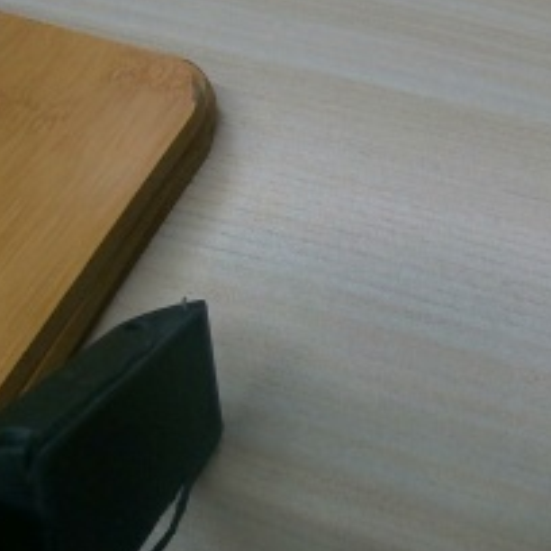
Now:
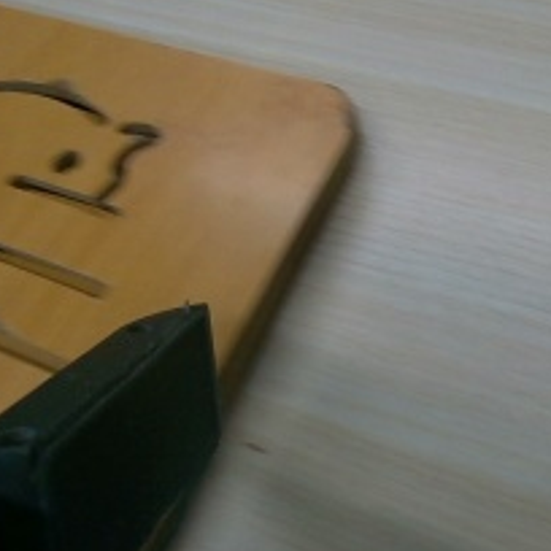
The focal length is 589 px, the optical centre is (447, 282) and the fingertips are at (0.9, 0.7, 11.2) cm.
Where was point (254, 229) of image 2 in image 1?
[83, 206]
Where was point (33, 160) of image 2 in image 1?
out of view
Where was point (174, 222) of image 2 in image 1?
out of view
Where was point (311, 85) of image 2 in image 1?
[164, 59]
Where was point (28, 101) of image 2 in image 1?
out of view
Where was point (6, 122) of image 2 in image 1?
out of view
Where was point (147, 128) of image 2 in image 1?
out of view
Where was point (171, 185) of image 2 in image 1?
out of view
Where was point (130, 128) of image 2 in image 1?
out of view
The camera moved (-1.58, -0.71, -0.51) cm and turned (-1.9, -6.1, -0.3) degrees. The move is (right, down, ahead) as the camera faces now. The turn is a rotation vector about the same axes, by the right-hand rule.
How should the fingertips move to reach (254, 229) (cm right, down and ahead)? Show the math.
In image 1: (83, 206)
Lens distortion: small
Corrected for the turn = (83, 206) rotated by (1.9, 6.1, 0.3) degrees = (164, 189)
Shift in x = 164 − 254 = -90 px
Pixels from centre = 164 − 447 = -283 px
Depth = (focal length × move right − pixels from centre × move ahead) / shift = (589 × (-1.58) − (-283) × (-0.51)) / (-90) = (-930.62 − 144.33) / (-90) = -1074.95 / (-90) = 11.9 cm
Right of the camera = (x − centre x) × depth / focal length = (254 − 447) × 11.9 / 589 = -3.9 cm
Down from the camera = (y − centre y) × depth / focal length = (229 − 282) × 11.9 / 589 = -1.1 cm
From the fingertips = (right, down, depth) − fingertips = (-3.9, -1.1, 11.9) − (0.9, 0.7, 11.2) = (-4.8, -1.8, 0.7) cm
If I closed now, would that point be between the fingertips? maybe
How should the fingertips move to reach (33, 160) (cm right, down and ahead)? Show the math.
In image 1: out of view, so can't triangulate
Depth ≈ 12.7 cm
Right of the camera = (x − centre x) × depth / focal length = (33 − 447) × 12.7 / 589 = -8.9 cm
Down from the camera = (y − centre y) × depth / focal length = (160 − 282) × 12.7 / 589 = -2.6 cm
From the fingertips = (right, down, depth) − fingertips = (-8.9, -2.6, 12.7) − (0.9, 0.7, 11.2) = (-9.8, -3.3, 1.5) cm
If I closed now, would that point be between the fingertips? no
